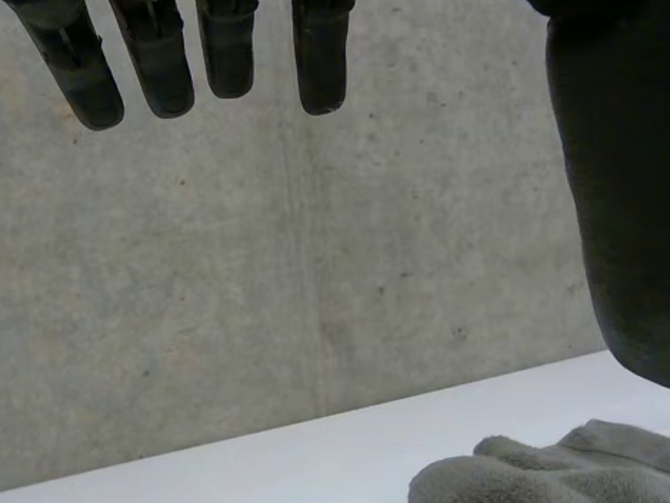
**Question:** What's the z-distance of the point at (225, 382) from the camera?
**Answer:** approx. 687 millimetres

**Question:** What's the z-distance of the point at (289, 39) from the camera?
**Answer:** approx. 700 millimetres

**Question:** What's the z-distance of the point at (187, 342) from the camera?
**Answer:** approx. 672 millimetres

